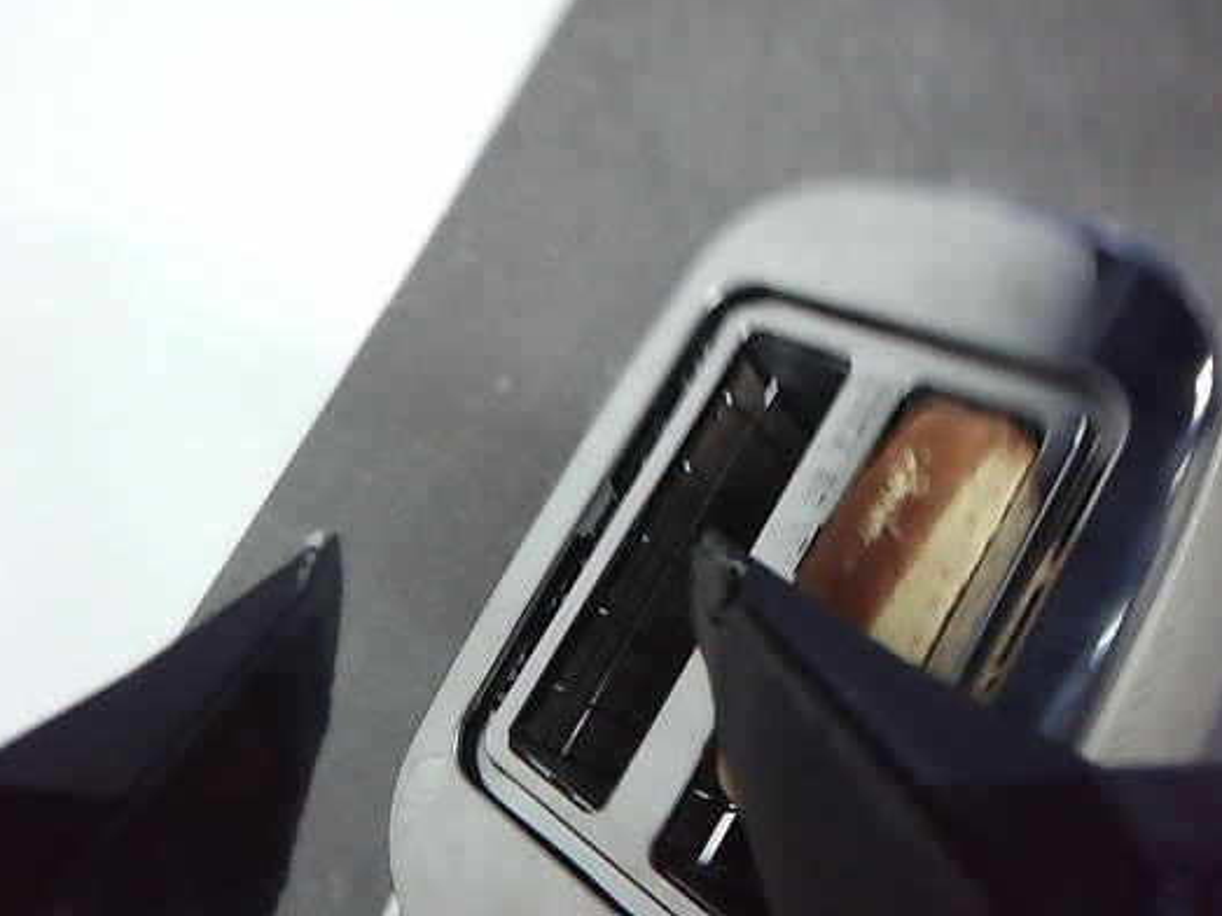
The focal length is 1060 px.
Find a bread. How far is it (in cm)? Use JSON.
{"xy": [914, 522], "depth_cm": 27.0}
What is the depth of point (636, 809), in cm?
27.4
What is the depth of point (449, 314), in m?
0.67
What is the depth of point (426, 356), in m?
0.66
